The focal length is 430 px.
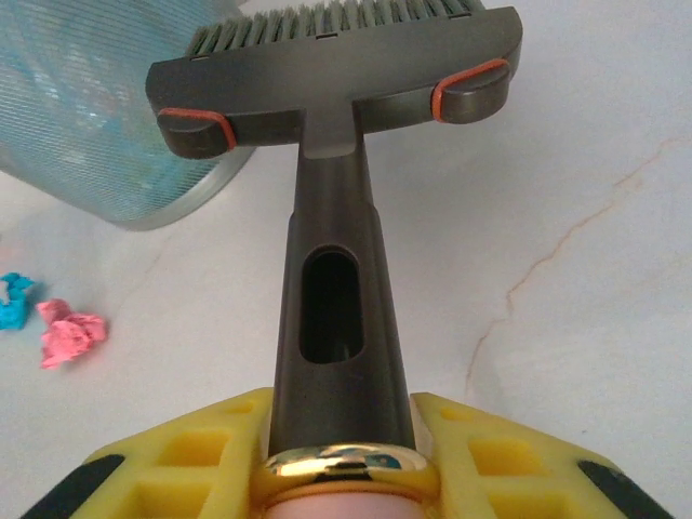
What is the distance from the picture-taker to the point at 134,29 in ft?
0.79

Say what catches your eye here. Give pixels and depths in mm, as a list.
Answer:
- pink wad [70,333]: 300 mm

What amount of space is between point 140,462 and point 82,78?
0.818 ft

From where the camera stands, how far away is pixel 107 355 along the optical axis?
307 mm

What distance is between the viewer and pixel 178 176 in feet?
1.03

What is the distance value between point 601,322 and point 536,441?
0.13m

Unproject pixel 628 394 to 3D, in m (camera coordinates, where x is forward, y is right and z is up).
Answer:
(0.162, 0.109, -0.052)

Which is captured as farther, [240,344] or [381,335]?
[240,344]

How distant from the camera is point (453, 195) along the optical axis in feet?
0.78

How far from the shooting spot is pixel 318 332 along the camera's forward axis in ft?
0.27

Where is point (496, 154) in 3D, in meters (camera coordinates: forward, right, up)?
(0.236, 0.085, 0.059)

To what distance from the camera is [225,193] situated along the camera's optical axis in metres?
0.33

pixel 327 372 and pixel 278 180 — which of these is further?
pixel 278 180

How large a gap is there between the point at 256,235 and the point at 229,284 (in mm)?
39

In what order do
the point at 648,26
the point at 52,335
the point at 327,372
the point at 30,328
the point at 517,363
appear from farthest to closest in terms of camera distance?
the point at 30,328 → the point at 52,335 → the point at 648,26 → the point at 517,363 → the point at 327,372

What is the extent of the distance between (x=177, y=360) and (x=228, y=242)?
0.283 feet

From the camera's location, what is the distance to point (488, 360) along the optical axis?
190 mm

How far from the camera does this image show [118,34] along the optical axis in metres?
0.24
